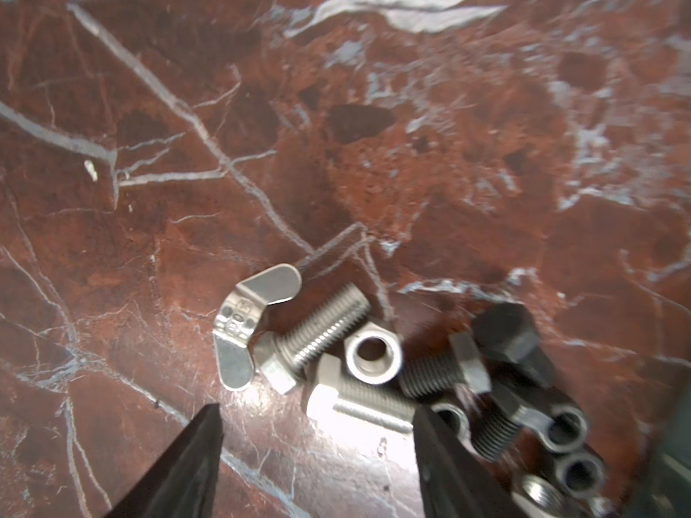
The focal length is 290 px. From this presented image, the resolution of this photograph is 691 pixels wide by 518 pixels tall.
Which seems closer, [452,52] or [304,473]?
[452,52]

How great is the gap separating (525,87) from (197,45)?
13.6cm

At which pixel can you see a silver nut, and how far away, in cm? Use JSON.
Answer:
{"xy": [373, 357], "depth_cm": 13.3}

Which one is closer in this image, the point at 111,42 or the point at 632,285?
the point at 111,42

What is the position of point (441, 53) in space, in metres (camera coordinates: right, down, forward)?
(0.038, -0.077, 0.121)

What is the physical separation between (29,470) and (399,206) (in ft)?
0.753

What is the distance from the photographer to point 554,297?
0.447 feet

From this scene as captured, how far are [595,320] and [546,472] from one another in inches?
2.70

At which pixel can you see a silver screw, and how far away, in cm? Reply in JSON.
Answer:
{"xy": [325, 333], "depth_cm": 12.1}

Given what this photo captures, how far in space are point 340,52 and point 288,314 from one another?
107mm

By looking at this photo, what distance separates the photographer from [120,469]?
141 mm

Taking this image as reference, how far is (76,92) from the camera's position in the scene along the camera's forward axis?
0.384ft

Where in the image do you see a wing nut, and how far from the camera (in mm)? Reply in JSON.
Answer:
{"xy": [240, 322], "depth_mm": 121}

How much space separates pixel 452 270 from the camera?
0.437ft

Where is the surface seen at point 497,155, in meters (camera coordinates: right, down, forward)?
(0.063, -0.040, 0.127)

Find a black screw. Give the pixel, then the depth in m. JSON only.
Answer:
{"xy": [509, 340], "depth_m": 0.116}

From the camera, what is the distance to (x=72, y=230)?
0.125m

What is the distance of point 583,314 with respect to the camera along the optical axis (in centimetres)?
13.8

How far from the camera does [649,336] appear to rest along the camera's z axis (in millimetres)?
140

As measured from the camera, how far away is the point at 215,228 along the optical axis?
0.416 ft
